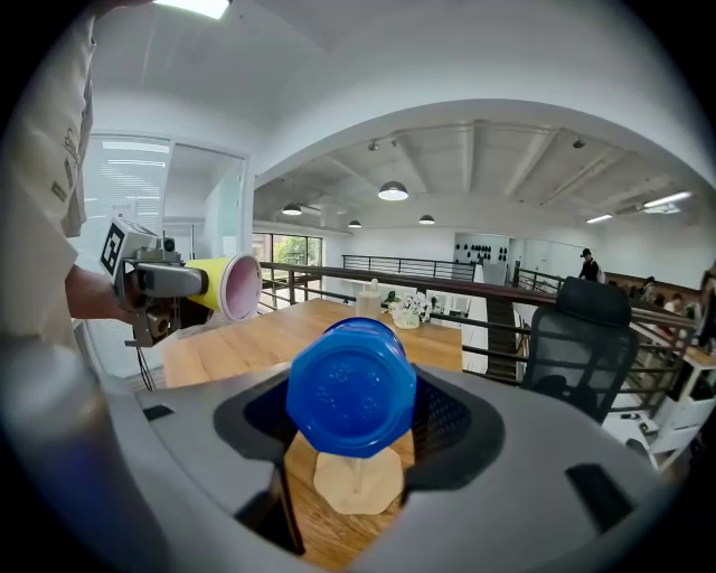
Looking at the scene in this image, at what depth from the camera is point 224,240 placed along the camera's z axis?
1.82m

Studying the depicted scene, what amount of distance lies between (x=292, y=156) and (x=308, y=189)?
14.392ft

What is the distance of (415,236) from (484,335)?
14.790ft

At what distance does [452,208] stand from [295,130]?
5.65 m

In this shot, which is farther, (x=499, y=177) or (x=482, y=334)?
(x=499, y=177)

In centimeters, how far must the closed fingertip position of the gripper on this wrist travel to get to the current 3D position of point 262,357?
56.7

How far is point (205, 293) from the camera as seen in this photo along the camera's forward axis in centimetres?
13.6

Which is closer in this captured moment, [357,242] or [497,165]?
[497,165]

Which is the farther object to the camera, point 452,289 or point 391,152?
point 391,152

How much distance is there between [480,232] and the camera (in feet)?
16.60

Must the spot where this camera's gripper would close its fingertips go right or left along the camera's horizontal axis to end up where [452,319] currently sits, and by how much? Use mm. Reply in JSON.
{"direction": "right", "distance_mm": 594}

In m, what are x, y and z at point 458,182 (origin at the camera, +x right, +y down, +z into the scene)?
(3.099, -3.144, 4.414)

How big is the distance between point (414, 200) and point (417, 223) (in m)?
0.86

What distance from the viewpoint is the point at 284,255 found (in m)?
6.68

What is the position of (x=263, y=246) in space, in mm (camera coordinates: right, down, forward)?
(-3704, -1400, 5946)

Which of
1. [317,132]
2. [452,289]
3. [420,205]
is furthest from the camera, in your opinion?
[420,205]

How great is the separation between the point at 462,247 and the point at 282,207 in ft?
22.55

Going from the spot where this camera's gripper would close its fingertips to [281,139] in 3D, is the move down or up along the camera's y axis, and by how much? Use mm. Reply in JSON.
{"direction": "up", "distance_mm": 1736}

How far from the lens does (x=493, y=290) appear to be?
2.642ft

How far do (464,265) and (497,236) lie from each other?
74.70 inches

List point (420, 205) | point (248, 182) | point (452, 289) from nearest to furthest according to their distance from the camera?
point (452, 289), point (248, 182), point (420, 205)

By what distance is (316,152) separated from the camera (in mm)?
1415

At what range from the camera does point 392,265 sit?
6831 mm

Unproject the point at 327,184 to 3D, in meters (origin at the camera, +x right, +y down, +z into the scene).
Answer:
(-1.049, -3.229, 5.008)

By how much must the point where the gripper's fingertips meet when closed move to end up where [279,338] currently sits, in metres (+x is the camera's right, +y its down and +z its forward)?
(-0.329, 0.180, 0.544)

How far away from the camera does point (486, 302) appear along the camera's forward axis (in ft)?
11.34

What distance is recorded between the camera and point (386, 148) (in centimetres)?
315.2
